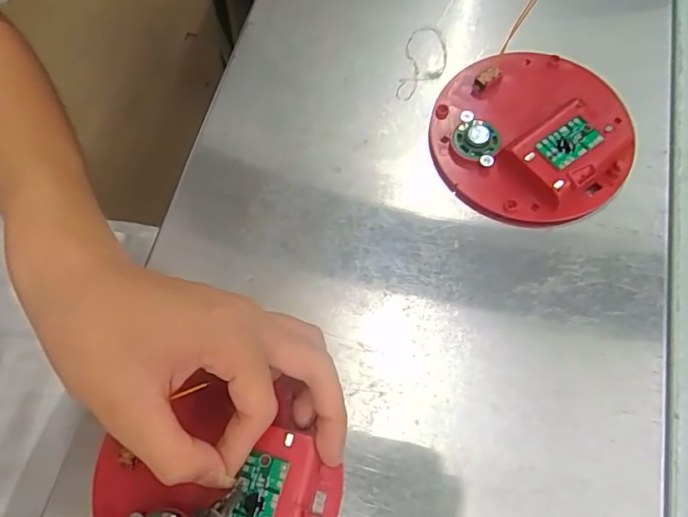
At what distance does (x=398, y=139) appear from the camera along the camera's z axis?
13.01 inches

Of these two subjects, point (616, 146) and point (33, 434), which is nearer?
point (616, 146)

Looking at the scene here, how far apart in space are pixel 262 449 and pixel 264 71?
0.26 meters

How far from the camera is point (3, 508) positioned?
319 millimetres

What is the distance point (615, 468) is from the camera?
24.9cm

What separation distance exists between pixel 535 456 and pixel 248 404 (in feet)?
0.49

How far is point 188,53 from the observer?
4.284ft

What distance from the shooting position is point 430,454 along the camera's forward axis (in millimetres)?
257

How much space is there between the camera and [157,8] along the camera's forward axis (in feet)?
4.30

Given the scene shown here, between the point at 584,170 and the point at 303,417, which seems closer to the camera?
the point at 303,417

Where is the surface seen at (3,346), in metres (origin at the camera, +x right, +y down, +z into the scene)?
(-0.217, 0.056, 0.318)

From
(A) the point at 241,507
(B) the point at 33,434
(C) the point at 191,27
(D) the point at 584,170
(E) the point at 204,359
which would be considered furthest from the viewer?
(C) the point at 191,27

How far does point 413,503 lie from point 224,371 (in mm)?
121

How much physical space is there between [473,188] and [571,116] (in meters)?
0.07

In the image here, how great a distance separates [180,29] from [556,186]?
1.27 m

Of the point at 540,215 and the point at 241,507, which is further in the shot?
the point at 540,215

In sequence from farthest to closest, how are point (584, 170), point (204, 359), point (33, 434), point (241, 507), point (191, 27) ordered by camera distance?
point (191, 27), point (33, 434), point (584, 170), point (241, 507), point (204, 359)

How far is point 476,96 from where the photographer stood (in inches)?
13.05

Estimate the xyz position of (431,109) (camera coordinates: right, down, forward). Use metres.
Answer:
(0.058, -0.100, 0.333)

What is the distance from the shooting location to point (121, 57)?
55.39 inches

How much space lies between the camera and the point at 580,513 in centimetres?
24.4

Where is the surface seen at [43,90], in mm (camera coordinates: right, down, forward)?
(-182, -102, 301)

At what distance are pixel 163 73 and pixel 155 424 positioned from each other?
136.0 cm
